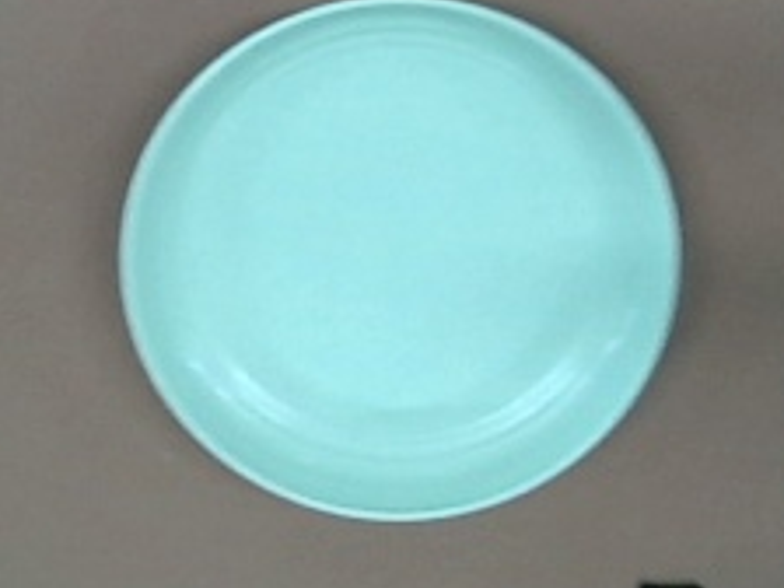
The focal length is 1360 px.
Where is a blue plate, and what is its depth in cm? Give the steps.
Position in the image: (407, 236)
Edges: (120, 259), (677, 259)
Apparent size = 677 - 120 = 557 px
Real size ≈ 20.0 cm
Depth = focal length × real size / apparent size = 1360 × 20.0 / 557 = 48.8 cm
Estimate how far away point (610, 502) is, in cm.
53.0
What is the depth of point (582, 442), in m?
0.50
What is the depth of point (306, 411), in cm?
51.9
